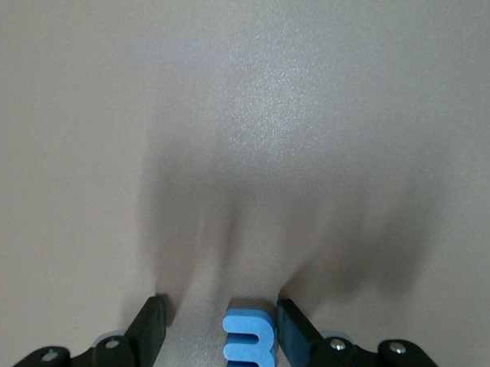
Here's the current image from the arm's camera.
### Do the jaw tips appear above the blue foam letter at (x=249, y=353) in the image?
yes

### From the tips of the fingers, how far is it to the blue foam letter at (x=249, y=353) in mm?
28 millimeters

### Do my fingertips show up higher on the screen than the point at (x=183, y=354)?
yes

